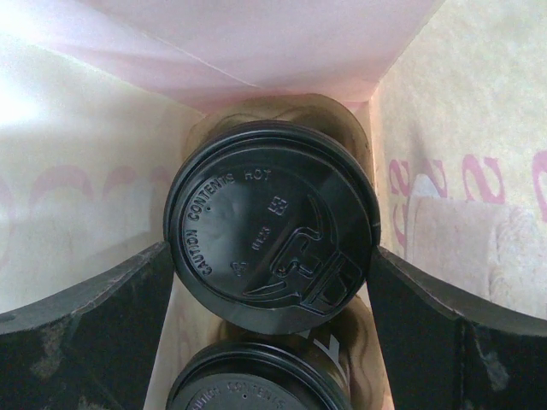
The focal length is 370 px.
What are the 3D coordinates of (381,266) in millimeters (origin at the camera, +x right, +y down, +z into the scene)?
(37, 21, 126)

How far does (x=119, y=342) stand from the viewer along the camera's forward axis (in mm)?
98

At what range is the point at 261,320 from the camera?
14.6cm

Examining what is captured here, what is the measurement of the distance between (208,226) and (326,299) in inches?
2.11

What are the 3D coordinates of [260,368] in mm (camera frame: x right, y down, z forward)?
(-5, 64, 143)

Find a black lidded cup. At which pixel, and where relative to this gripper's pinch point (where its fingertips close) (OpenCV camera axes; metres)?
(273, 225), offset (0.002, -0.012, -0.009)

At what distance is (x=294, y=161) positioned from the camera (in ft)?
0.442

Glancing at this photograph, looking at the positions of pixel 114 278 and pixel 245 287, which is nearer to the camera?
pixel 114 278

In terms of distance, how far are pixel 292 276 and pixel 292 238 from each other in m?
0.015

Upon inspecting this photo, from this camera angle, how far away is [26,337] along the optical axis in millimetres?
62

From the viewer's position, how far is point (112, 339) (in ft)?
0.310

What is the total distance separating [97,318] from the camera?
0.087 meters

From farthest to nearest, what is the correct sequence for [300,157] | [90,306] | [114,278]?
[300,157] > [114,278] > [90,306]

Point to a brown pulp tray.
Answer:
(285, 106)

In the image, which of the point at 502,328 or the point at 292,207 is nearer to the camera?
the point at 502,328

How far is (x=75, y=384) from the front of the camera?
0.254 ft

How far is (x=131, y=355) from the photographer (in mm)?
106

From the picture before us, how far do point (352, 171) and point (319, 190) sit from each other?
14 millimetres

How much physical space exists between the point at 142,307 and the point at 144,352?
0.58 inches
